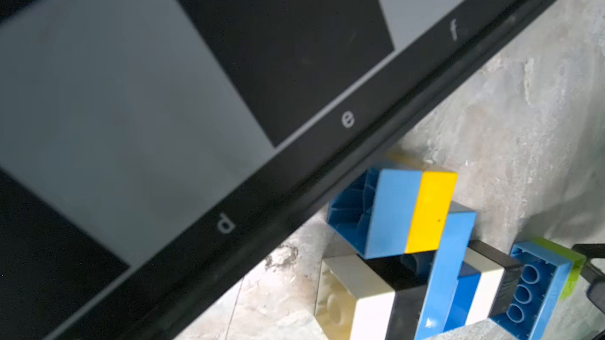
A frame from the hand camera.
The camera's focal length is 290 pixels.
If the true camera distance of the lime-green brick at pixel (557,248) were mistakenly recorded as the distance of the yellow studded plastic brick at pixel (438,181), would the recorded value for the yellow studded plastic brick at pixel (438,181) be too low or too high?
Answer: Too high
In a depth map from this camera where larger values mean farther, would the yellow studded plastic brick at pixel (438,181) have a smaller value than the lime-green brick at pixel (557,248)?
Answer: Yes
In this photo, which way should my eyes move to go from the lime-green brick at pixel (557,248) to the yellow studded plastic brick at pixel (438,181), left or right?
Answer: Left
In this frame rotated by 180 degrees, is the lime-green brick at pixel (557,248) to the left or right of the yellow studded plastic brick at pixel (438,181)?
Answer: Left
